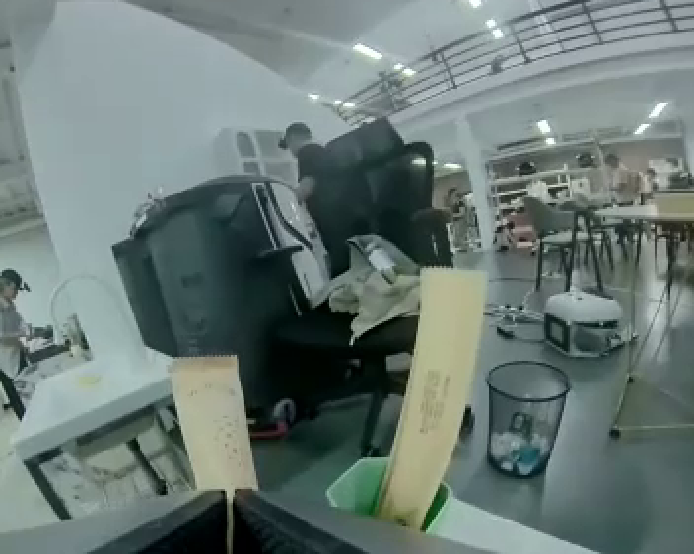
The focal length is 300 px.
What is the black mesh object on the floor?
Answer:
A wastebasket
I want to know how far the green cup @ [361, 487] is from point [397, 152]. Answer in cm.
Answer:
Approximately 124 centimetres
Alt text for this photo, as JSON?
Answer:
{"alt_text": "Wide-angle view of a large indoor workspace with chairs, tables, bins and people in the background"}
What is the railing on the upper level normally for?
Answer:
Keeping people from falling
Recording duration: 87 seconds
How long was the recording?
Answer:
The recording was 87 seconds long.
